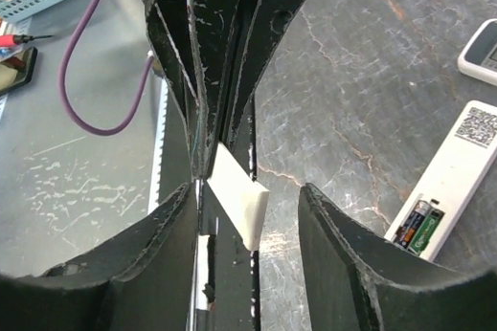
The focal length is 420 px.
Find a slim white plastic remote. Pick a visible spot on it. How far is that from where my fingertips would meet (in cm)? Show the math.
Where the fingertips would meet: at (247, 190), depth ≈ 15.0 cm
Slim white plastic remote: at (443, 190), depth ≈ 30.9 cm
Ahead = object depth - fingertip depth = 30.9 - 15.0 = 15.9 cm
Right of the fingertips ≈ 14.6 cm
Down from the fingertips ≈ 1.8 cm
Straight-line distance = √(ahead² + right² + down²) = √(15.9² + 14.6² + 1.8²) = 21.7 cm
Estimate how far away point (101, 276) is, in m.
0.067
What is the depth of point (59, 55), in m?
0.687
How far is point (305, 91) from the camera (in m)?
0.431
